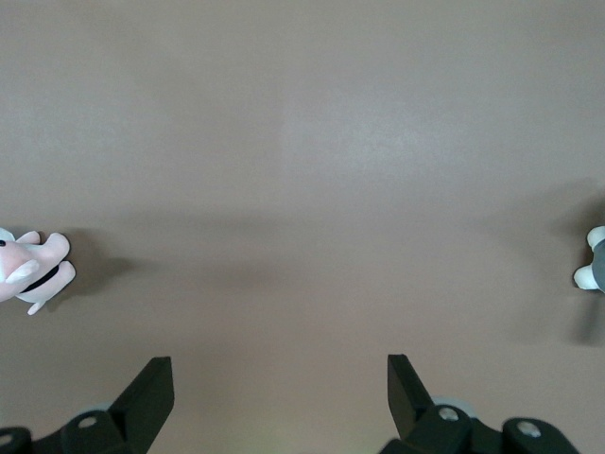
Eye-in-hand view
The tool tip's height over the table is 47.7 centimetres.
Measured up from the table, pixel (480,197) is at 0.0 centimetres.
